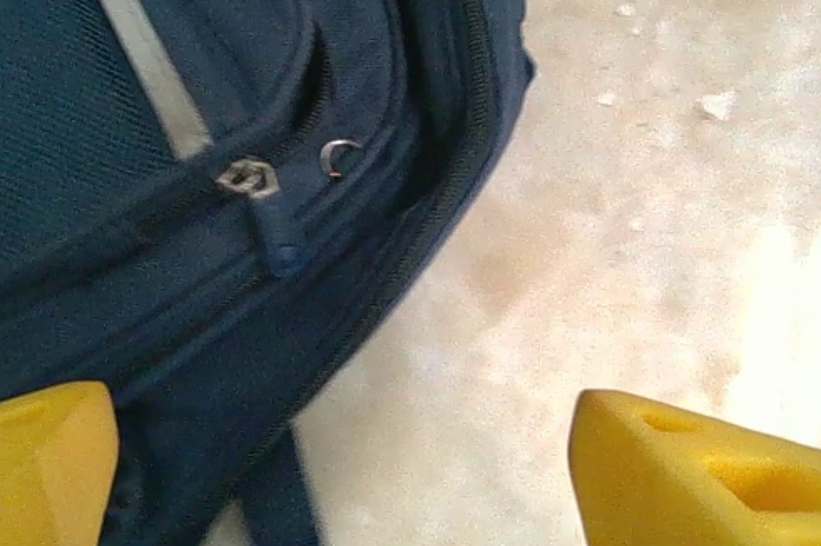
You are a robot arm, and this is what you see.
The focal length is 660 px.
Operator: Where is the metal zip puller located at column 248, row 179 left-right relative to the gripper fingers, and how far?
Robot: left 2.4 cm
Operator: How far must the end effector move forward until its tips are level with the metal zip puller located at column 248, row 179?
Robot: around 8.4 cm
